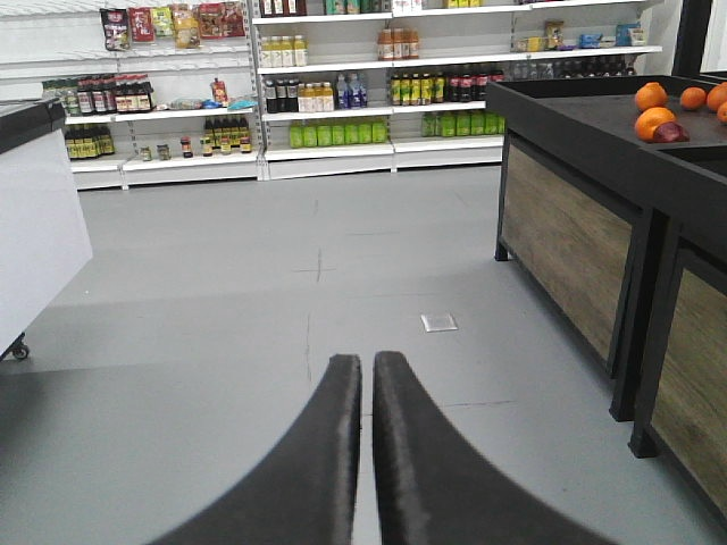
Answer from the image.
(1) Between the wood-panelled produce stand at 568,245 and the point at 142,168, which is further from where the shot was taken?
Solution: Seen from the camera, of the point at 142,168 and the wood-panelled produce stand at 568,245 the further one is the point at 142,168.
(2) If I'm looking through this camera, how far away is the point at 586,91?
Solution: Measured from the camera, the point at 586,91 is 2.29 m away.
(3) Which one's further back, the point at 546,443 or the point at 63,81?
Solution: Of the point at 546,443 and the point at 63,81, the one with the larger depth is the point at 63,81.
